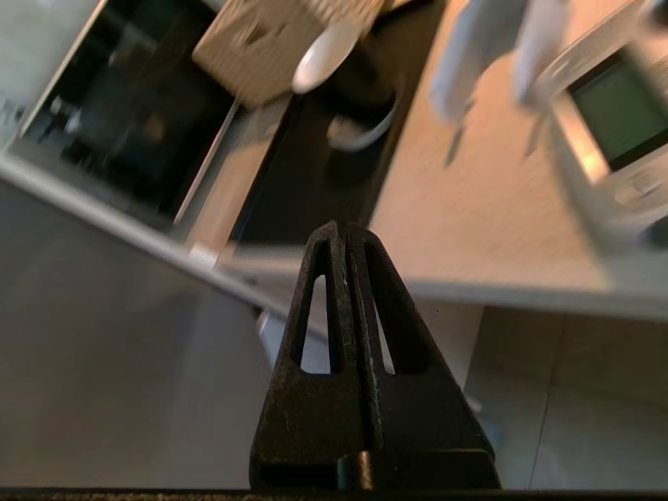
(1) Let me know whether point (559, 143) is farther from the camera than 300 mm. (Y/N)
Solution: Y
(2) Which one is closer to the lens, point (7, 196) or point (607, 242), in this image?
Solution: Point (607, 242)
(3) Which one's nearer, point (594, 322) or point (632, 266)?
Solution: Point (632, 266)
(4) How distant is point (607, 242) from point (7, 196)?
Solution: 553 mm
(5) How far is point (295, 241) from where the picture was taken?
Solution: 551 mm
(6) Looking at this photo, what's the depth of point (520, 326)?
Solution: 1190 mm
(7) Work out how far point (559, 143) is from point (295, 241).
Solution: 300 mm
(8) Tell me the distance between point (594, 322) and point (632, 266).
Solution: 889 mm
